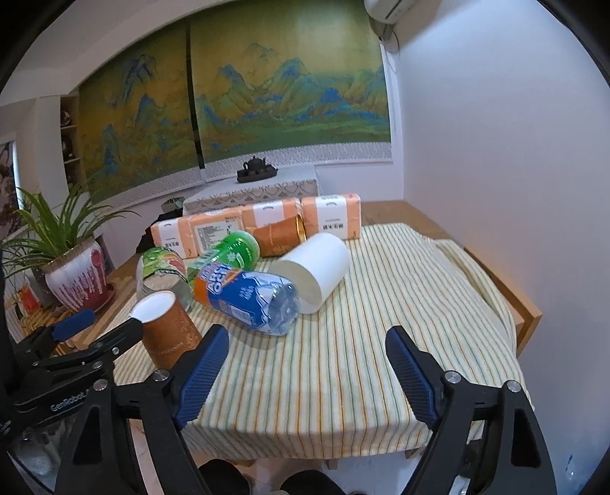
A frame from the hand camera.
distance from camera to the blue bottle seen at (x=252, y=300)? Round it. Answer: Around 23 centimetres.
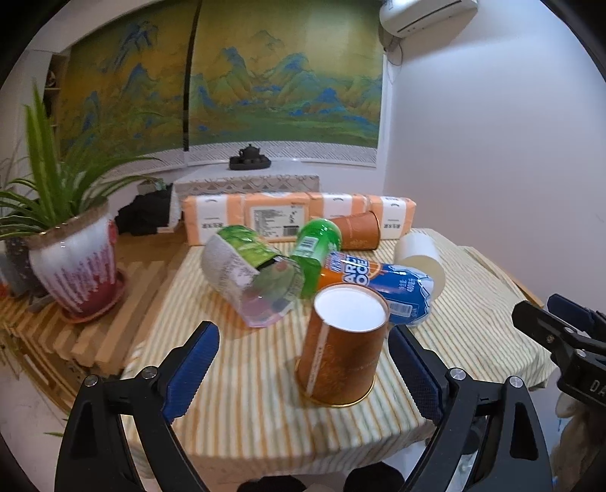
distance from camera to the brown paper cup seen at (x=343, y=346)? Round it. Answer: Around 14 centimetres.
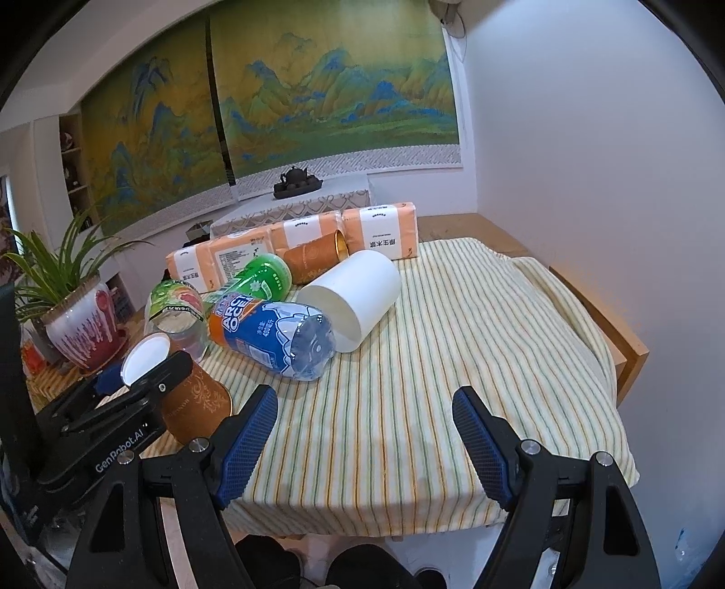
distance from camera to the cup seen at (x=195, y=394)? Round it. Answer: Around 18 centimetres.
